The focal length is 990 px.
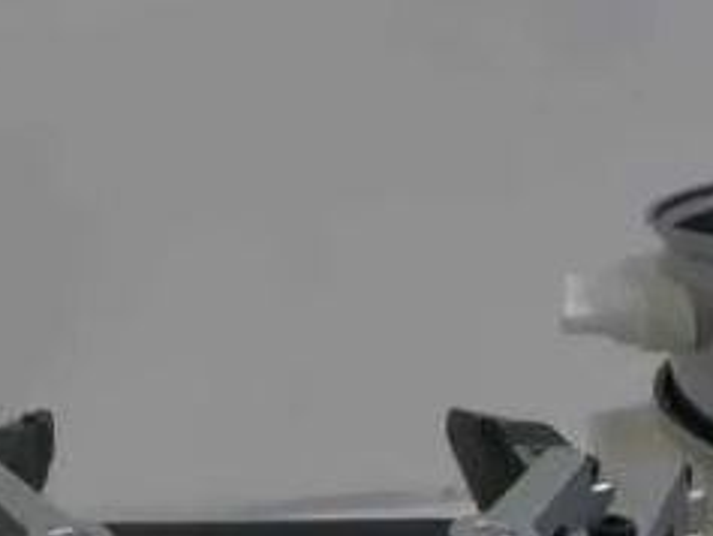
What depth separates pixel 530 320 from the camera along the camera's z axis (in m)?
0.710

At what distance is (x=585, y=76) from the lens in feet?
2.246

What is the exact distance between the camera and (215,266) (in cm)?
70.7

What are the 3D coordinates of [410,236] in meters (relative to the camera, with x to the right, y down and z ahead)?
(0.035, -0.023, 0.702)

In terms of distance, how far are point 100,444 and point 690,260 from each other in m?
0.498

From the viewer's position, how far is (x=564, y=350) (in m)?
0.713

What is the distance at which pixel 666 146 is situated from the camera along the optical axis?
2.268 ft

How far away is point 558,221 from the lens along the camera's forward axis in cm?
70.0

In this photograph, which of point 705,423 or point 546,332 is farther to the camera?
point 546,332

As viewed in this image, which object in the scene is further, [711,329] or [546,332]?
[546,332]

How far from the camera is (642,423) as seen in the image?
405 millimetres

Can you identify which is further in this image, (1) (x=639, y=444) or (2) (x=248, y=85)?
(2) (x=248, y=85)

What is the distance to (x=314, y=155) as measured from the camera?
2.276 feet

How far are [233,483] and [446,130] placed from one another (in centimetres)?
29.5

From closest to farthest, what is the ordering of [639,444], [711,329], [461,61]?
1. [711,329]
2. [639,444]
3. [461,61]

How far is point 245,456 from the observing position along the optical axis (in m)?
0.727

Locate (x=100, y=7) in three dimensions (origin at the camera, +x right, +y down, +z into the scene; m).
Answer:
(-0.182, -0.185, 0.677)

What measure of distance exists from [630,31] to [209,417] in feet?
1.291

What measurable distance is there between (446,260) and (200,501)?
25.0 cm

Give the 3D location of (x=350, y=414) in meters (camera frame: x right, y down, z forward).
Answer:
(-0.007, 0.103, 0.721)

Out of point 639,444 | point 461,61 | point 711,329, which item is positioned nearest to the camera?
point 711,329

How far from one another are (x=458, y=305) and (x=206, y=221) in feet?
0.611

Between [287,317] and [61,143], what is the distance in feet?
0.676
